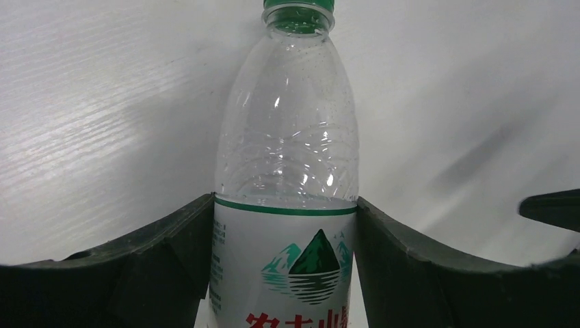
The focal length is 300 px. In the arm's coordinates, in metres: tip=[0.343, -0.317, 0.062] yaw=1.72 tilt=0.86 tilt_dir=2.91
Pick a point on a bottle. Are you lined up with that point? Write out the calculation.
Bottle: pixel (274, 290)
Where the gripper would land, going straight down: (284, 200)
Gap right in the image ≈ -0.020 m
Gap up in the image ≈ -0.022 m
Image right, in the arm's axes = (cos(yaw), sin(yaw)) = (cos(1.72), sin(1.72)) = (-0.149, 0.989)
Image up, in the arm's axes = (-sin(yaw), cos(yaw)) = (-0.989, -0.149)
Move = gap right · image right + gap up · image up = -0.020 · (-0.149, 0.989) + (-0.022) · (-0.989, -0.149) = (0.025, -0.017) m
New position = tip + move = (0.343, -0.317) + (0.025, -0.017) = (0.368, -0.334) m
Distance to move = √(0.025² + (-0.017)²) = 0.030 m
Lined up (within 0.02 m)? 0.030 ≥ 0.02, so no
